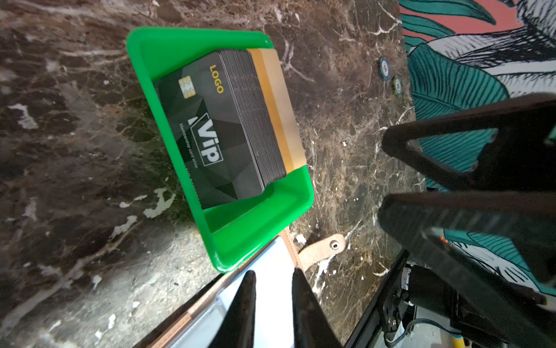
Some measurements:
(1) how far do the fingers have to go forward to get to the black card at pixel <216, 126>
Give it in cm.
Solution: Estimated 6.1cm.
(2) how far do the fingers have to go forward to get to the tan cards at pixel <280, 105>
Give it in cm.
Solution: Estimated 8.7cm.
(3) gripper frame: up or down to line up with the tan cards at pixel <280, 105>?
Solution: The gripper should go up.
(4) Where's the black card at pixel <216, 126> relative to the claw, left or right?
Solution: The black card at pixel <216, 126>? left.
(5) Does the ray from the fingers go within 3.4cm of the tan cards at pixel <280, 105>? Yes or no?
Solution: no
